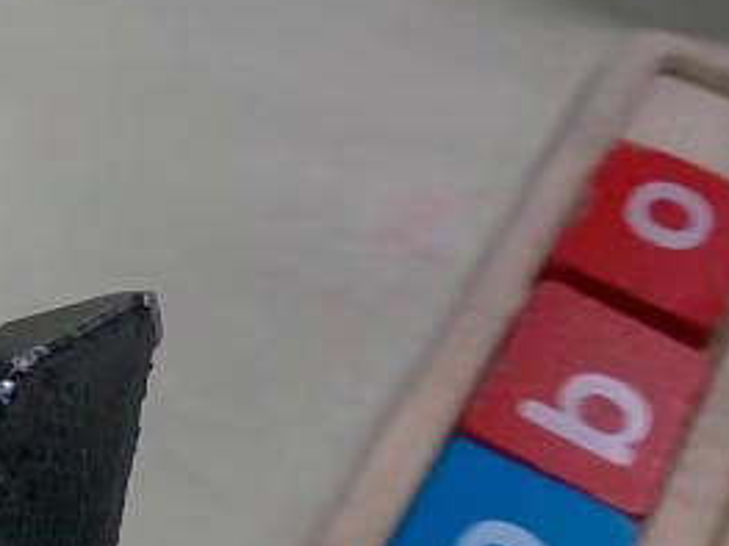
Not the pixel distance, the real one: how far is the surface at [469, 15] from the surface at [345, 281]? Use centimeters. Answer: ~6.9 centimeters
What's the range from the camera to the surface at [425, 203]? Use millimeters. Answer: That's 201 millimeters.
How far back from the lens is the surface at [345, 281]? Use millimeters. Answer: Its depth is about 192 millimeters.
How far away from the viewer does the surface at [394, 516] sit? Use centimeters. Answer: Roughly 16.3 centimeters.
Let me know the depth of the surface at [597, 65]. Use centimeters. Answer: Roughly 21.7 centimeters.
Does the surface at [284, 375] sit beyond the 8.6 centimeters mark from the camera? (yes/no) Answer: Yes.
